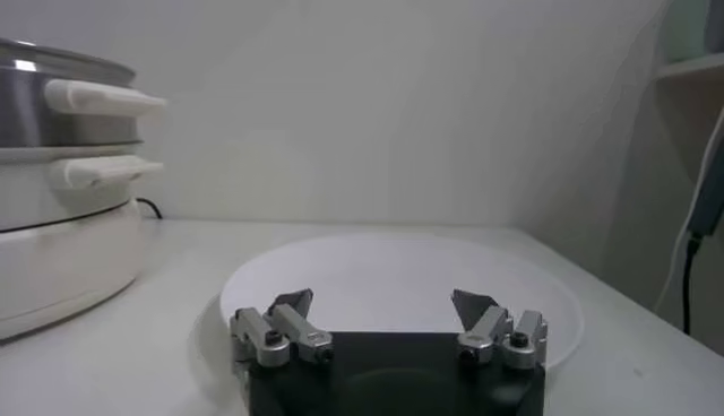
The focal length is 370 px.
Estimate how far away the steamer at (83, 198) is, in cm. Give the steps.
Actual span ≈ 21.7 cm
Opposite edges: (83, 54), (83, 310)
Span in the image = 310 - 54 = 256 px
Distance from the camera = focal length · actual span / span in the image = 370 · 21.7 / 256 = 31.4 cm
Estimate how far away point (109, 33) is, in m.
0.613
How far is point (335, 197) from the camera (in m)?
0.663
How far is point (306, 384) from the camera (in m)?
0.130
